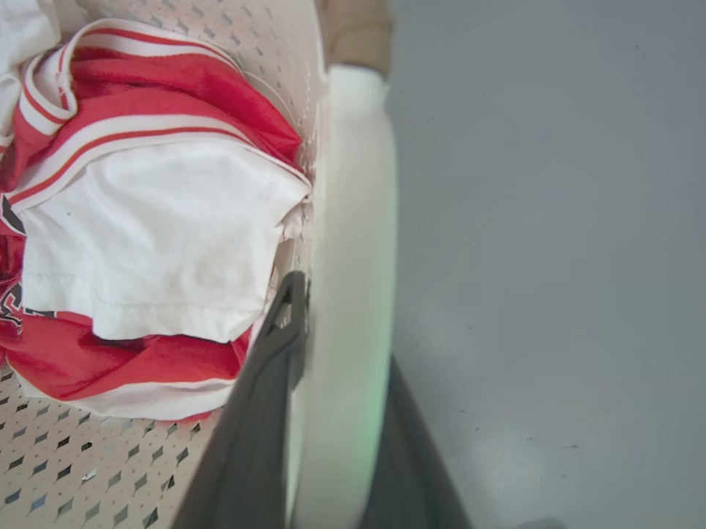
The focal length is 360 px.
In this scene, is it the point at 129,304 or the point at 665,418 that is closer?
the point at 129,304

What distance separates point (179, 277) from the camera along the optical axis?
0.170m

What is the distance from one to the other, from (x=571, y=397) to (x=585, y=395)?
0.010m

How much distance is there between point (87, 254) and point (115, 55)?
0.320ft

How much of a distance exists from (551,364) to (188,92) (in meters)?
0.285

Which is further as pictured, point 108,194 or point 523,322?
point 523,322

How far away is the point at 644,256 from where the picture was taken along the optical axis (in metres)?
0.266

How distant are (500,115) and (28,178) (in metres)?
0.276

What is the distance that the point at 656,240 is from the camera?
10.45 inches

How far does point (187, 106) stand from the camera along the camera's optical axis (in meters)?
0.155

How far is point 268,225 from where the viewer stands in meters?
0.172

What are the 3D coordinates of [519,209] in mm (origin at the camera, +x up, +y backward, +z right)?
(37, -255, 110)

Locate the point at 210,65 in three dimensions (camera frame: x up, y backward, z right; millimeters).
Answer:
(95, -164, -67)

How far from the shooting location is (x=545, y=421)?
0.274 m

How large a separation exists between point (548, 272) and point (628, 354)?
0.279 ft

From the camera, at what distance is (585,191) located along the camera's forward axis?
0.257 m

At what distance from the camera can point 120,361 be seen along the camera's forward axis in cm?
18.3

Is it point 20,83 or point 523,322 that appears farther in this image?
point 523,322

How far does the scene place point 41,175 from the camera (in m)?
0.156

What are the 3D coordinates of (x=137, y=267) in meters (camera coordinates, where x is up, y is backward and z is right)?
(-0.002, -0.164, -0.103)

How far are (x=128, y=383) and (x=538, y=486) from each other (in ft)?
0.953
